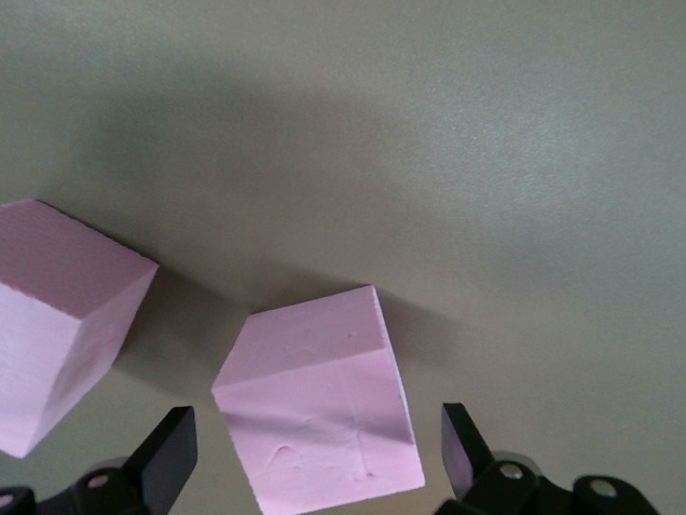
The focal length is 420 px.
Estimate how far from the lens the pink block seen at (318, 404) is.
~14.2 cm
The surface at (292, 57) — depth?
~16.4 cm
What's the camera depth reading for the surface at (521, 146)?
~17.3 cm
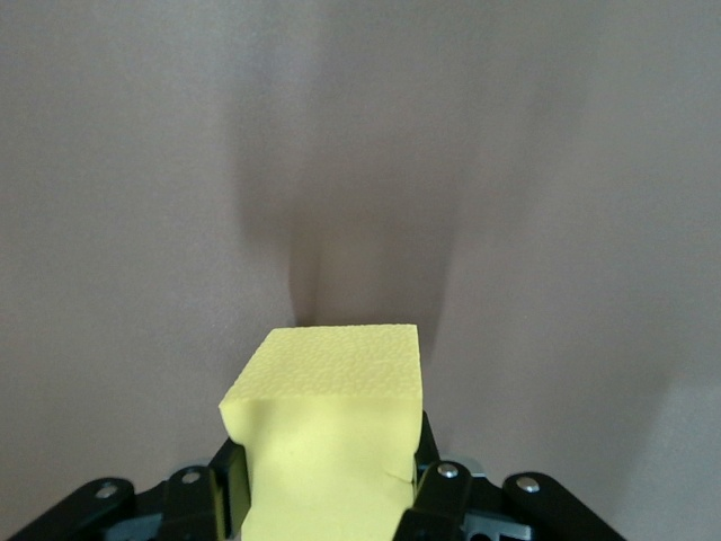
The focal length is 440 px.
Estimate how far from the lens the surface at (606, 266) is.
~21.3 cm
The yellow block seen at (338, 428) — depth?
~12.0 cm
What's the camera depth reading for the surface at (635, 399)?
~24.4 cm
